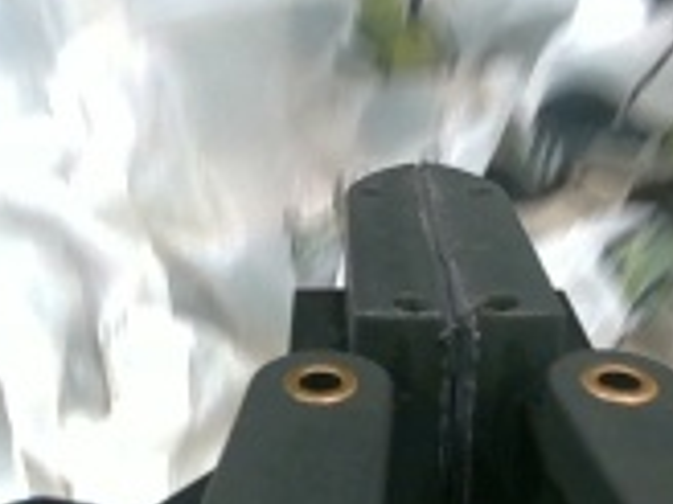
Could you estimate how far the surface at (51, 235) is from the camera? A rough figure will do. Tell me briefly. The surface at (51, 235) sits 13 cm from the camera.
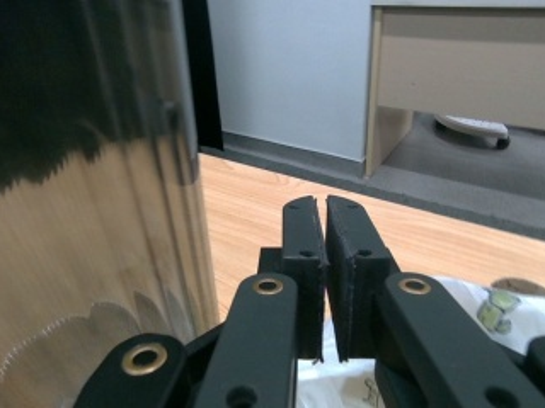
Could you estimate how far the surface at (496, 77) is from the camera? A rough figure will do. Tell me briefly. The surface at (496, 77) sits 111 cm from the camera.
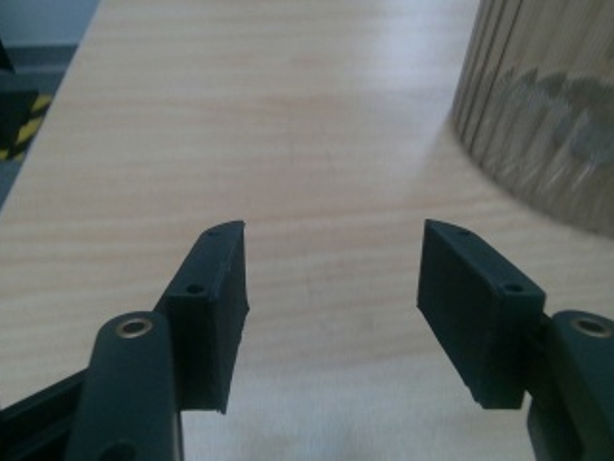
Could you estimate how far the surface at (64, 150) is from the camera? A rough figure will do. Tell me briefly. The surface at (64, 150) sits 23 cm from the camera.
